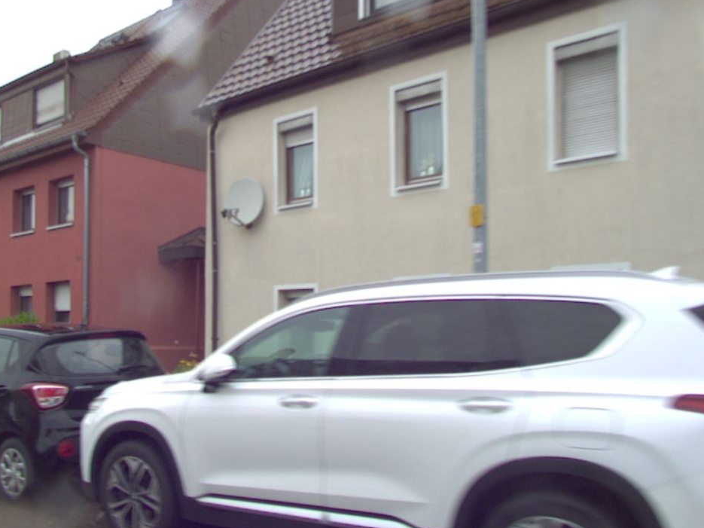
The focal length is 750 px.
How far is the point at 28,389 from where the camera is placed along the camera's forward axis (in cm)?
580

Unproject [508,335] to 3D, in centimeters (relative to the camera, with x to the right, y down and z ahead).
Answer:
(74, 33, 368)

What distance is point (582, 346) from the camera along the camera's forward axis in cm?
344

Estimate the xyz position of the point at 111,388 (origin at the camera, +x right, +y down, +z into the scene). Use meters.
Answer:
(-1.72, 0.85, 5.15)

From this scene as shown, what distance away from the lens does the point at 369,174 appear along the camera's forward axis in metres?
11.6

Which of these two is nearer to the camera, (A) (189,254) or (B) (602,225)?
(B) (602,225)

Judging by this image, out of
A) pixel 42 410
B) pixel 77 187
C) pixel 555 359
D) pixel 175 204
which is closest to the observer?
pixel 555 359

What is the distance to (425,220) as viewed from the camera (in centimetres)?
1095

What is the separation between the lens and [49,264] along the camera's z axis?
1692 centimetres

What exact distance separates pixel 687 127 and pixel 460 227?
2.89 metres

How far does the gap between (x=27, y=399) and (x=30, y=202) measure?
1417cm

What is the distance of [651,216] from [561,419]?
6.50 meters

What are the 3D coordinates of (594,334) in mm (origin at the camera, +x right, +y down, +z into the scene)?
(1060, 306, 3467)

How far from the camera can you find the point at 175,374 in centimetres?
477

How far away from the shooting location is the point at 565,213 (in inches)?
385

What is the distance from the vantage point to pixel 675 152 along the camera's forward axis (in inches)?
358

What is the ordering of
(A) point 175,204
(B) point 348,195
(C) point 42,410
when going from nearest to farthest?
(C) point 42,410, (B) point 348,195, (A) point 175,204

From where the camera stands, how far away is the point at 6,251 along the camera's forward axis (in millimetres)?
18206

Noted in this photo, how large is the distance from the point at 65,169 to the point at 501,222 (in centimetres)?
1081

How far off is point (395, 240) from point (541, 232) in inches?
85.1

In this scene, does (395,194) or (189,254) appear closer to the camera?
(395,194)

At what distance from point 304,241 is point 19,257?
30.2 feet

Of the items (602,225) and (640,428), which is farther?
(602,225)
